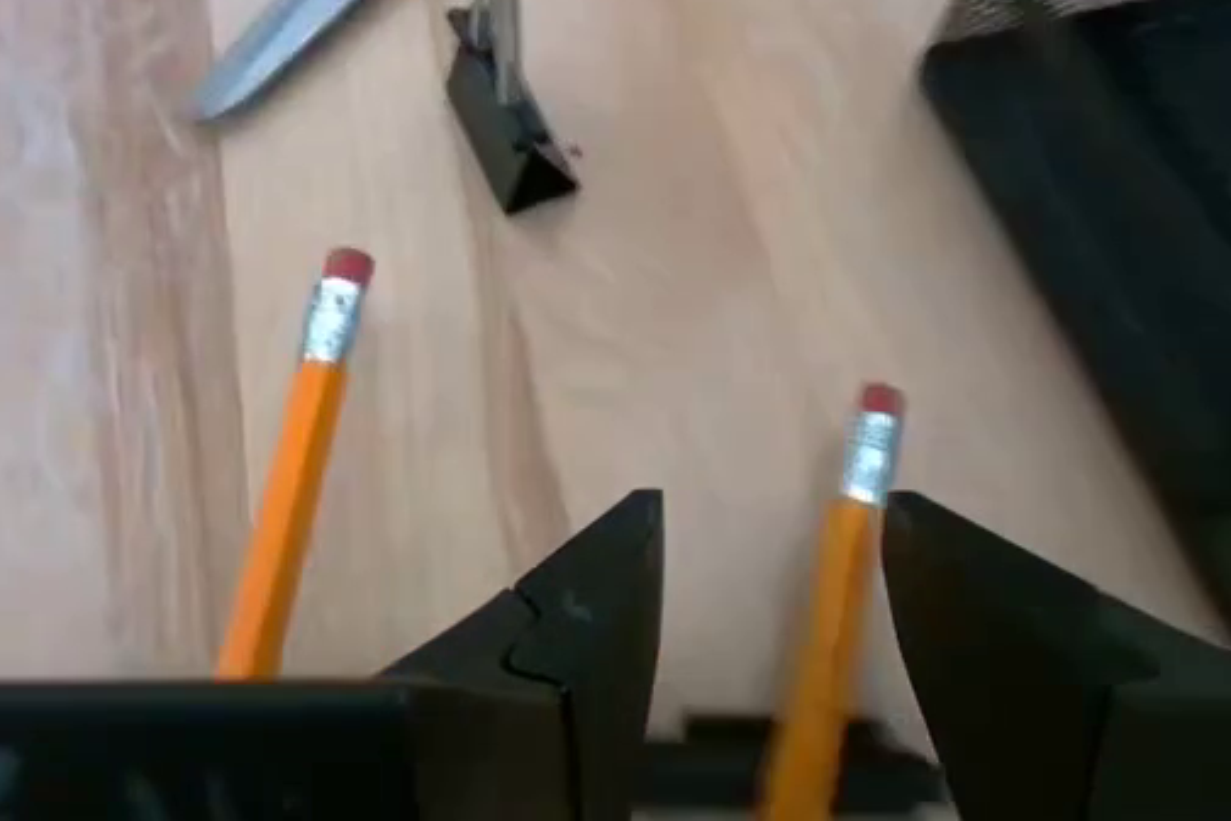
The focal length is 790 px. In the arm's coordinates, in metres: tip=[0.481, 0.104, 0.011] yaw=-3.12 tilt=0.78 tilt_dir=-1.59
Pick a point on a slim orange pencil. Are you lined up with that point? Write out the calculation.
Slim orange pencil: pixel (827, 588)
Going straight down, the gripper lands at: (758, 548)
Gap right in the image ≈ 0.010 m
Gap up in the image ≈ -0.007 m
Image right, in the arm's axes = (cos(yaw), sin(yaw)) = (cos(-3.12), sin(-3.12)) = (-1.000, -0.022)
Image up, in the arm's axes = (-sin(yaw), cos(yaw)) = (0.022, -1.000)
Move = gap right * image right + gap up * image up = 0.010 * (-1.000, -0.022) + (-0.007) * (0.022, -1.000) = (-0.010, 0.007) m
New position = tip + move = (0.481, 0.104) + (-0.010, 0.007) = (0.471, 0.111) m
Length of the move = sqrt((-0.010)^2 + 0.007^2) = 0.012 m
Lined up (within 0.02 m)? 0.012 < 0.02, so yes
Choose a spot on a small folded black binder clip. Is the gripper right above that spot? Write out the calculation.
Small folded black binder clip: pixel (510, 140)
Going straight down, the gripper lands at: (758, 548)
Gap right in the image ≈ -0.043 m
Gap up in the image ≈ 0.065 m
Image right, in the arm's axes = (cos(yaw), sin(yaw)) = (cos(-3.12), sin(-3.12)) = (-1.000, -0.022)
Image up, in the arm's axes = (-sin(yaw), cos(yaw)) = (0.022, -1.000)
Move = gap right * image right + gap up * image up = -0.043 * (-1.000, -0.022) + 0.065 * (0.022, -1.000) = (0.044, -0.064) m
New position = tip + move = (0.481, 0.104) + (0.044, -0.064) = (0.525, 0.040) m
Length of the move = sqrt(0.044^2 + (-0.064)^2) = 0.078 m
Lined up (within 0.02 m)? 0.078 >= 0.02, so no
